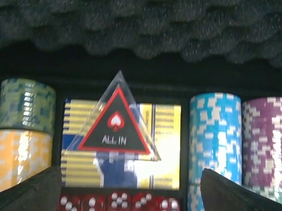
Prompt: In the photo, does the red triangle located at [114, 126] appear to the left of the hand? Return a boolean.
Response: true

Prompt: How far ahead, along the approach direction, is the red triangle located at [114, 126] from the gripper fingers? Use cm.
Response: 4.6 cm ahead.

